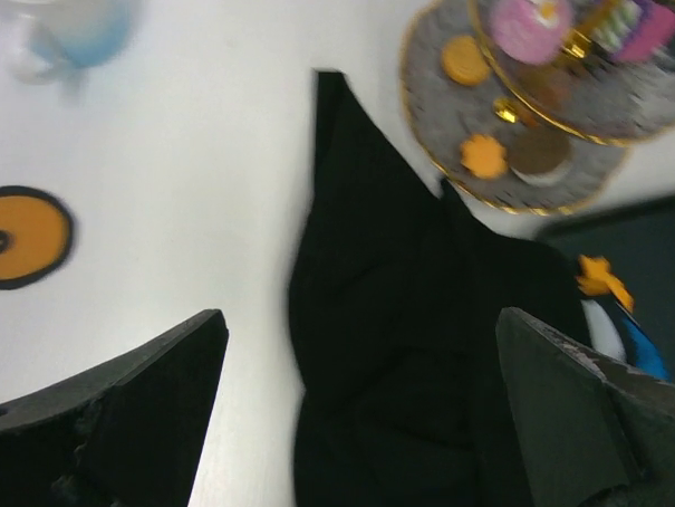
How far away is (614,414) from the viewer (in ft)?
0.251

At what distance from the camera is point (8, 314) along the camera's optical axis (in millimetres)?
376

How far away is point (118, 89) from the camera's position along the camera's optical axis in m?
0.422

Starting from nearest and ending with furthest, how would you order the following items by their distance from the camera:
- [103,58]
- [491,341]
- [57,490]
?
[57,490], [491,341], [103,58]

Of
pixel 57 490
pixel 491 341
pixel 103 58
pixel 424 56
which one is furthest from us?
pixel 424 56

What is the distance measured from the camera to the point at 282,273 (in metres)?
0.409

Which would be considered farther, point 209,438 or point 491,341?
point 209,438

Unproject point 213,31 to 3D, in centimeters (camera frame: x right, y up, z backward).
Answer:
(-11.2, 20.1, -44.4)

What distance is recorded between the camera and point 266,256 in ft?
1.346

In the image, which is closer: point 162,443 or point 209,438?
point 162,443

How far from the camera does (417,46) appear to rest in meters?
0.442

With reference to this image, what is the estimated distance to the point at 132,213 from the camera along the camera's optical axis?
403 millimetres

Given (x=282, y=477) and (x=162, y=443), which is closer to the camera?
(x=162, y=443)

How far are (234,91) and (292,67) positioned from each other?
5.8cm

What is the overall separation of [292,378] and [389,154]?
0.207m

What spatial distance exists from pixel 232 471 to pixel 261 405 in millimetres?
53

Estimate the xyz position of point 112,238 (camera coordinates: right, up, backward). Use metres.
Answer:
(-0.180, 0.012, -0.397)

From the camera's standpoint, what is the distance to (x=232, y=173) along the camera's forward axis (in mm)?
420

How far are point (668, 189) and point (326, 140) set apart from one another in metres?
0.362

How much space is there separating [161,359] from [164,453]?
0.81 inches

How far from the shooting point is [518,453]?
328 millimetres

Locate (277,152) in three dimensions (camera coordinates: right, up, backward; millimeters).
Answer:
(-52, 89, -429)

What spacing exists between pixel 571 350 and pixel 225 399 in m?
0.331
